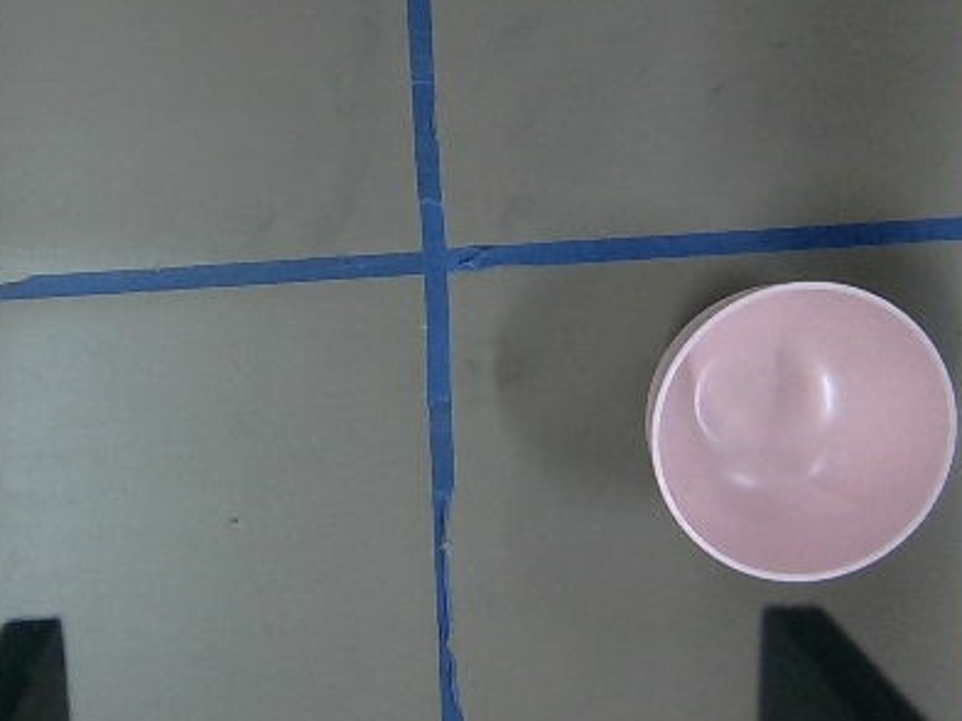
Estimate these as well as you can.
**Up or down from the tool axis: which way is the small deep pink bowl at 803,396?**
down

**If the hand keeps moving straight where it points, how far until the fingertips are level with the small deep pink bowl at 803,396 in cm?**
about 32.8 centimeters

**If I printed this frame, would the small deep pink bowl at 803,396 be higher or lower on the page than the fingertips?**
higher

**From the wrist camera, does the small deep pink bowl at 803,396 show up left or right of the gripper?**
right

